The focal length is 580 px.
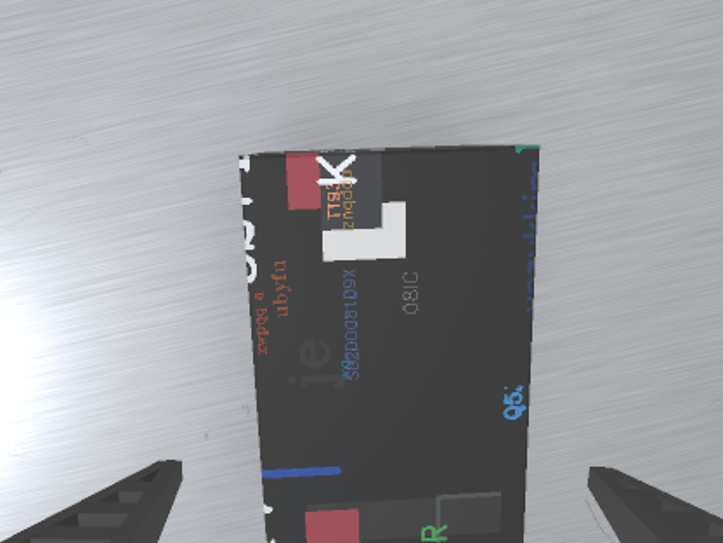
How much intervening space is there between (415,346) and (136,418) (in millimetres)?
121

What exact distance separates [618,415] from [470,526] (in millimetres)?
100

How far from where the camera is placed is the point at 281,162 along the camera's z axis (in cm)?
12.0

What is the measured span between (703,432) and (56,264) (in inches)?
9.30

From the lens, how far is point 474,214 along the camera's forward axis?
0.125 metres

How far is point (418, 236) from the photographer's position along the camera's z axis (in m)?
0.125

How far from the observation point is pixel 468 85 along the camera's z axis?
18.6 centimetres

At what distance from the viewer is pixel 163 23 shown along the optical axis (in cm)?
17.5

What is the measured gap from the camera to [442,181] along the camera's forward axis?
0.123m

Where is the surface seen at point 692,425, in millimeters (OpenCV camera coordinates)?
(122, 57, 217)

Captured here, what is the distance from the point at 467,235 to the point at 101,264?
0.126 meters

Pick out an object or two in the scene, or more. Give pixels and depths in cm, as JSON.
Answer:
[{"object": "box", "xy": [392, 372], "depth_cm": 13.1}]

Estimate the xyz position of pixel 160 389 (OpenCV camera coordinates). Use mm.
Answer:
(-70, 41, 200)

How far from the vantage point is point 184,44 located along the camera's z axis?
0.177 metres

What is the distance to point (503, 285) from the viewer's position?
129mm
